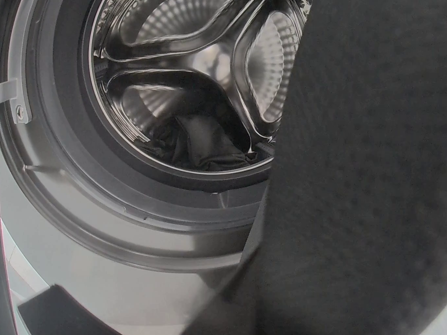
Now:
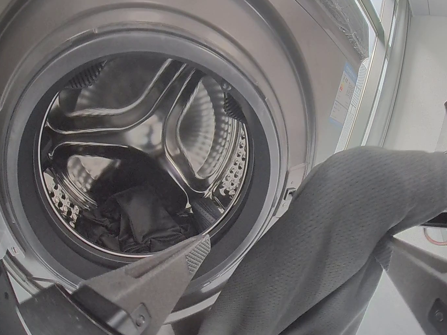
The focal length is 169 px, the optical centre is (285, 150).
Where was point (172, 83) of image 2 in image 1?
[243, 13]
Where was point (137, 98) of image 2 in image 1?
[205, 24]
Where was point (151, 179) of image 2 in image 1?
[214, 112]
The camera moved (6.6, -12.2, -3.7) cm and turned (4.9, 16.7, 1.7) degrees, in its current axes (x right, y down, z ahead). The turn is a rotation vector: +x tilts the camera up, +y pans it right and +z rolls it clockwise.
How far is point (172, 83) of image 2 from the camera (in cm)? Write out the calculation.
In image 1: (243, 13)
Lens distortion: too large to triangulate
Depth ~ 33.5 cm
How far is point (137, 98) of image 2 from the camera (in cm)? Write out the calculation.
In image 1: (205, 24)
Lens distortion: too large to triangulate
Depth ~ 28.7 cm
